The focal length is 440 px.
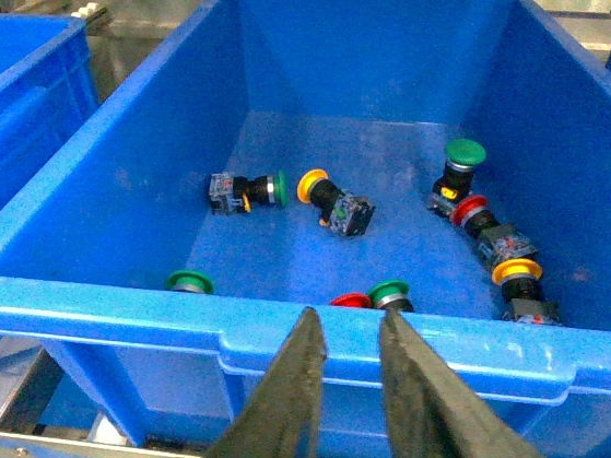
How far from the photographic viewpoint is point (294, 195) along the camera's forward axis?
1.616ft

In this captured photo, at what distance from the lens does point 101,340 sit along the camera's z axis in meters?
0.166

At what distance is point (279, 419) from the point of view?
6.7 centimetres

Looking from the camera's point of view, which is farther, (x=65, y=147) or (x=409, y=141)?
(x=409, y=141)

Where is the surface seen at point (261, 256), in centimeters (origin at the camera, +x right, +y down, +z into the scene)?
(-4.2, 2.6, 42.0)

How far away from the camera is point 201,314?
161 millimetres

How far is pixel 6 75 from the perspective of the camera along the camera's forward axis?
0.335 meters

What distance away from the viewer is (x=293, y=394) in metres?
0.072

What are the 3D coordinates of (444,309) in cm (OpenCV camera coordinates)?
(11.8, 6.9, 37.2)

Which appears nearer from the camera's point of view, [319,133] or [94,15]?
[319,133]

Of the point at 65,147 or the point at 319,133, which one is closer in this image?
the point at 65,147

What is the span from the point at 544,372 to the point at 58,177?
231 mm

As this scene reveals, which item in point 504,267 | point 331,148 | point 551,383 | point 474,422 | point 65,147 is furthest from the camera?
point 331,148

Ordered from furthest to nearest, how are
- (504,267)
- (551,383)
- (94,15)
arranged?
(94,15) > (504,267) > (551,383)

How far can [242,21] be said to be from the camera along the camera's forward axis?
55.1 centimetres

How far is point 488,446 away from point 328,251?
365mm

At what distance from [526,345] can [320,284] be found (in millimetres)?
246

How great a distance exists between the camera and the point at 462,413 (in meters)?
0.066

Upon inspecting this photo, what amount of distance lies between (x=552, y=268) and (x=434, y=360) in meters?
0.331

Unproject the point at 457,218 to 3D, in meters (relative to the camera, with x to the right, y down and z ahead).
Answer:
(0.154, -0.011, 0.441)

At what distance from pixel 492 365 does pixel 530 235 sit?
0.286 metres

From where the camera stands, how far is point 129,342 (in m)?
0.165

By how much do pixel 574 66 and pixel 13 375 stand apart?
0.492 meters
